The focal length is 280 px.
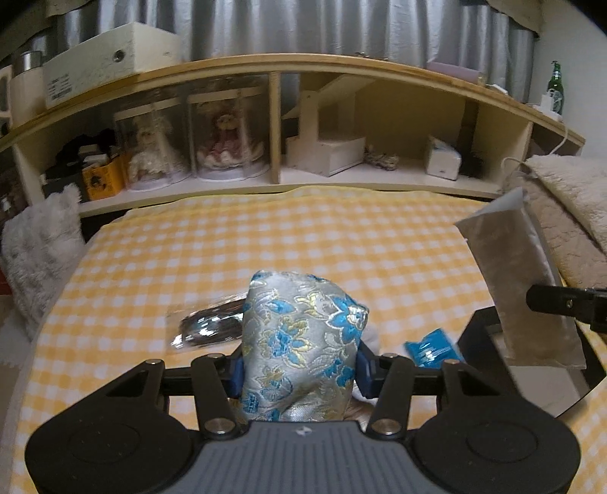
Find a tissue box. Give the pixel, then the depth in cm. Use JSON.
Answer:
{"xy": [442, 160], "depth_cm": 65.9}

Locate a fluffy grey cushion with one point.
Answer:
(38, 251)

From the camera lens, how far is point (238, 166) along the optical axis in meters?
0.61

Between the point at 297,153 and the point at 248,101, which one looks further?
the point at 297,153

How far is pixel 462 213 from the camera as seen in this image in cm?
58.6

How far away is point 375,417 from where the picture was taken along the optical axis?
6.5 cm

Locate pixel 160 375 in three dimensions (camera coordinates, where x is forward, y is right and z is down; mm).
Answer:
(83, -48, 33)

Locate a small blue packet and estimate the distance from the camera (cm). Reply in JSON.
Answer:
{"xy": [433, 348], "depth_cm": 33.5}

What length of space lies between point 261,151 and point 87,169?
1.532 feet

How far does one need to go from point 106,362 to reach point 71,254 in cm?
38.0

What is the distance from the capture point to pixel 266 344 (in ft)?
0.36

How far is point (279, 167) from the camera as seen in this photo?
1.878ft

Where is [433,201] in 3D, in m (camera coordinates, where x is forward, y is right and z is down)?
(0.613, 0.316, -0.183)

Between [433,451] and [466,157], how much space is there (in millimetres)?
942

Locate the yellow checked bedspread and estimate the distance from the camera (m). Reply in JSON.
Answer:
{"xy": [266, 243], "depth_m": 0.480}

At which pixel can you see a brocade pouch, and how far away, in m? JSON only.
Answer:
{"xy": [302, 342], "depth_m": 0.111}

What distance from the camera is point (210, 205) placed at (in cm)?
56.3

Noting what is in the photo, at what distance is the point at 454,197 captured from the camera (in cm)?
64.3

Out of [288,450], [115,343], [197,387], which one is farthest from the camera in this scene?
[115,343]

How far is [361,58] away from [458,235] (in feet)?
1.35

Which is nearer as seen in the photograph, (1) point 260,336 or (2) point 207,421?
(2) point 207,421

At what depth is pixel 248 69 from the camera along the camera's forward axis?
16.58 inches
